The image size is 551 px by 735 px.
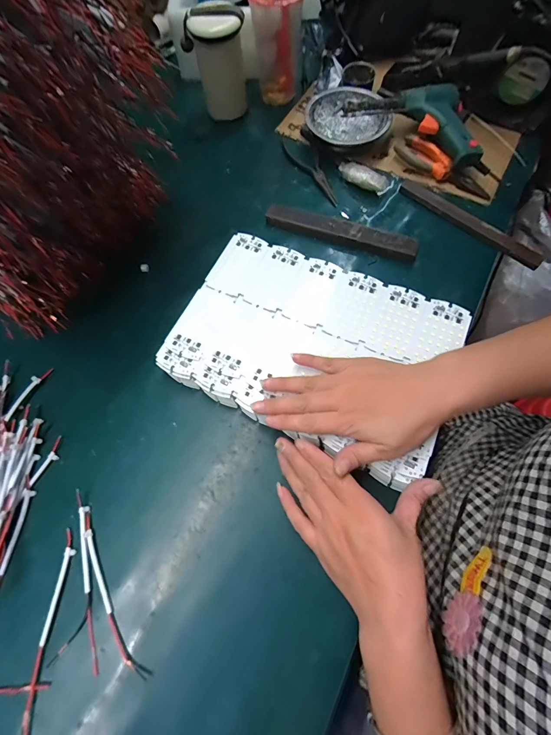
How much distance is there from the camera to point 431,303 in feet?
1.288

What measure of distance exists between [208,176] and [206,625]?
56.7 cm

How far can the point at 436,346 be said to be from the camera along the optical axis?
0.371 m

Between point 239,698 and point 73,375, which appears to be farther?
point 73,375

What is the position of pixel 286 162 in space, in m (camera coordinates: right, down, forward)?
(0.018, -0.321, 0.537)

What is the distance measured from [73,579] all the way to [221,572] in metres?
0.137

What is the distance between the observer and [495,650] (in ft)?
0.672

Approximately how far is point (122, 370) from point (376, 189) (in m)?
0.432

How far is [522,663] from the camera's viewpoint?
18.9cm

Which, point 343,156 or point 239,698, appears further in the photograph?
point 343,156

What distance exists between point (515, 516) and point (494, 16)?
0.653m

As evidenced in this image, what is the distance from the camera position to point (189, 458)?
36.3 cm

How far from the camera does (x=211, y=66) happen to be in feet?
1.676

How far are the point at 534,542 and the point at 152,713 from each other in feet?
1.064

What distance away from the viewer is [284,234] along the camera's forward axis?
0.482 meters

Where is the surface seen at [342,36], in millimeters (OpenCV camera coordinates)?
(110, -549, 568)

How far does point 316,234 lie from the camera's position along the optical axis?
1.551ft

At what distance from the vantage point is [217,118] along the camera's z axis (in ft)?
1.874

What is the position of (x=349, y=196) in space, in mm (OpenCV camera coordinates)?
(111, -258, 517)

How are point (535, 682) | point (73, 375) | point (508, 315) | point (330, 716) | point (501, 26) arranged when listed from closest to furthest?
point (535, 682) < point (330, 716) < point (73, 375) < point (501, 26) < point (508, 315)

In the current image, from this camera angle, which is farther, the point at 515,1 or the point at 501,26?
the point at 501,26

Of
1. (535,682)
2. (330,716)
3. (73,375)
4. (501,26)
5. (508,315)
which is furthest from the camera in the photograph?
(508,315)

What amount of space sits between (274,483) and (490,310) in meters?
0.531
